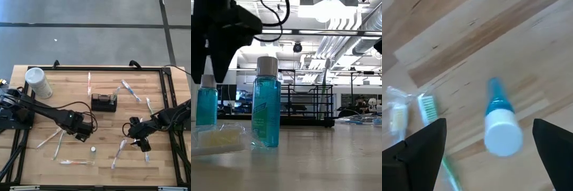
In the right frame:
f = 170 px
**How far away does the small blue bottle located at x=500, y=119 sit from the point where this was shot? (Unit: centimetres)**
10.2

**I need to line up with the small blue bottle located at x=500, y=119. How far sideways? (Unit: centimetres)**
0.6 right

